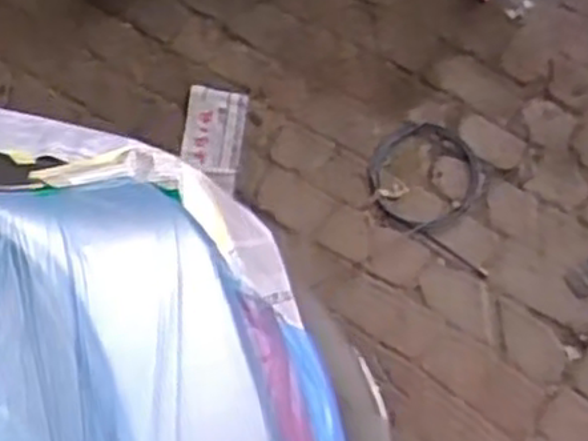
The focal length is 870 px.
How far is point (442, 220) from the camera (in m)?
1.94
